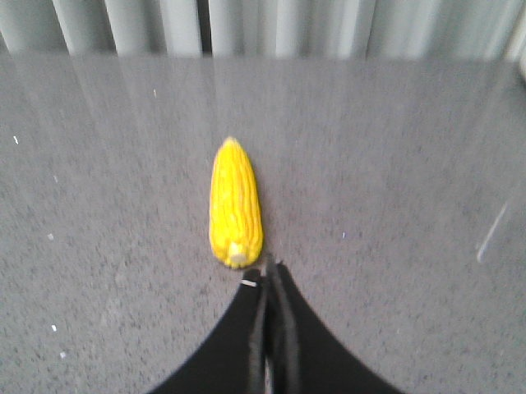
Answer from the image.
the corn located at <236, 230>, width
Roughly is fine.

Maybe 5 centimeters.

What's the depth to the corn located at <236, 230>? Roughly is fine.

Approximately 36 centimeters.

